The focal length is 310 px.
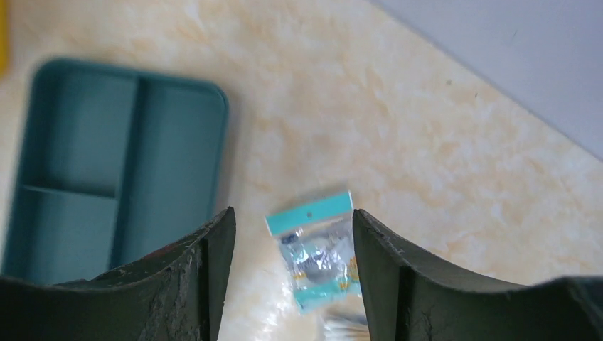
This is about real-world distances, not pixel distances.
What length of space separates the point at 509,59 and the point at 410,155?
14.1cm

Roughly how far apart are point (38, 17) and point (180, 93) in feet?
0.456

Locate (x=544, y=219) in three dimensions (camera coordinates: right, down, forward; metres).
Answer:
(0.249, 0.048, 0.312)

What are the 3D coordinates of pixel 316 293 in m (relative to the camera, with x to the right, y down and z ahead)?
(0.013, 0.109, 0.276)

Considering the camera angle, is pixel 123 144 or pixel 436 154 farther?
pixel 436 154

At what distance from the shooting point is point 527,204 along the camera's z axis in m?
0.310

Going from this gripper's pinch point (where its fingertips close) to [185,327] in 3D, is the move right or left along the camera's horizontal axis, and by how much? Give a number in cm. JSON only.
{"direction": "left", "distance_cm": 2.8}

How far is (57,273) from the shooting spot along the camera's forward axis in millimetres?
267

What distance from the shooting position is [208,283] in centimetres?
10.3

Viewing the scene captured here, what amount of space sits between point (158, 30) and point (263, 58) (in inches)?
3.85

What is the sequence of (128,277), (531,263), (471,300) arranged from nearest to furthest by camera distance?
(471,300) < (128,277) < (531,263)

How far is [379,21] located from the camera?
297 mm

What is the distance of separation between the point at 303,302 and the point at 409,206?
0.135 meters

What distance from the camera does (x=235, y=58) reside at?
0.283 metres

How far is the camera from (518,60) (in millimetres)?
305

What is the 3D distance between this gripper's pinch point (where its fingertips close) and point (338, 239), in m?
0.153

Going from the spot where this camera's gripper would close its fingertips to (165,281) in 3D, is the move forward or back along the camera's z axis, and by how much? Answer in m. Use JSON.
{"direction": "back", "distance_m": 0.080}

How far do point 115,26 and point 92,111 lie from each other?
79 millimetres

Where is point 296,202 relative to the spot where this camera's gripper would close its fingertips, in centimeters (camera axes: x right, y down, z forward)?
(-0.1, 0.8, 13.9)

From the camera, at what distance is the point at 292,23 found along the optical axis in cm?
28.9

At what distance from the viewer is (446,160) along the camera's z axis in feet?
0.992

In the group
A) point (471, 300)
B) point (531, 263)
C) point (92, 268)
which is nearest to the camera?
point (471, 300)

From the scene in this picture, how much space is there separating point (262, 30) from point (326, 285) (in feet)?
0.797

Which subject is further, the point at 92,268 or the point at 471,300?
the point at 92,268

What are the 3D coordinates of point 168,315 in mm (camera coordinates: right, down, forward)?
(-31, 33, 71)

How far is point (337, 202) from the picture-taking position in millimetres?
289
